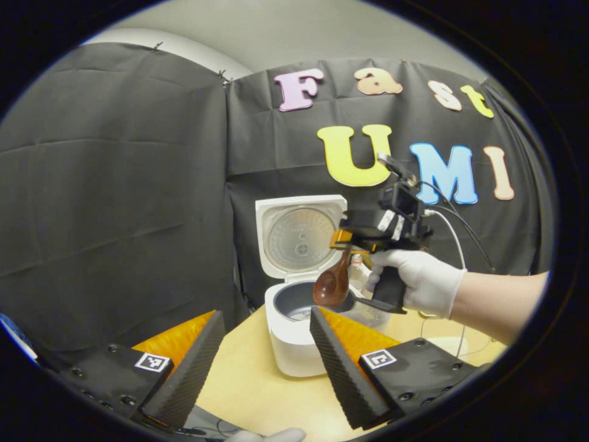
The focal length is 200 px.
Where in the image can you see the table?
[251, 387]

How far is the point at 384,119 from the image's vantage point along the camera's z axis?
2.528 feet

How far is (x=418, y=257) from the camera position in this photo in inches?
7.70

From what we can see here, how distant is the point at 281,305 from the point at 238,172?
83.6 centimetres

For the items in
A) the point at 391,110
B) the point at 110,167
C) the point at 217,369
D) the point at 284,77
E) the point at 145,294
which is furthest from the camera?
the point at 284,77

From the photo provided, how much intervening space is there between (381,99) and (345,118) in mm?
255

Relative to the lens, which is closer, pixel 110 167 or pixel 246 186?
pixel 110 167

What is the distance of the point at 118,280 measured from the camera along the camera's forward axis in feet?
1.483

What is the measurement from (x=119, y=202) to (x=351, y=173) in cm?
97.2

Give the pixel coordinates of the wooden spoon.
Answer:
[332,285]

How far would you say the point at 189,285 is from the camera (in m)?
0.753

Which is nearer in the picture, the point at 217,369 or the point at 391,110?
the point at 217,369

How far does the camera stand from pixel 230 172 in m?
1.047

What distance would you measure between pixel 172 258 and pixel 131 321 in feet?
1.221

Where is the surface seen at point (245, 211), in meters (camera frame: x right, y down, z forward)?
(-0.265, -0.059, 1.028)

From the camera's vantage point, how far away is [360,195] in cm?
87.2

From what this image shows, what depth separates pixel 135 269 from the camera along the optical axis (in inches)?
20.73

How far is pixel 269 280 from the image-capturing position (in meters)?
1.070

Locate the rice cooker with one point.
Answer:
[294,318]

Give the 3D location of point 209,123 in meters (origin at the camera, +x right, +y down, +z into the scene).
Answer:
(-0.448, -0.627, 0.885)
